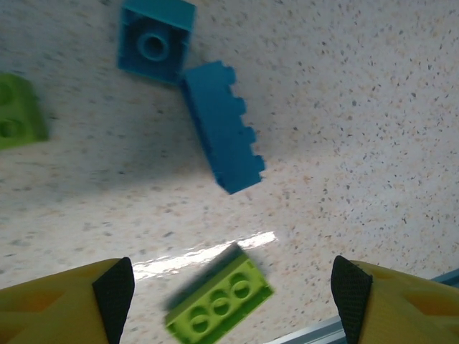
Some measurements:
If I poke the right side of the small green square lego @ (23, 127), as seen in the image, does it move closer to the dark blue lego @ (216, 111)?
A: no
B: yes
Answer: A
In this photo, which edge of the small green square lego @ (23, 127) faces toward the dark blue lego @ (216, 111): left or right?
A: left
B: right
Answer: B
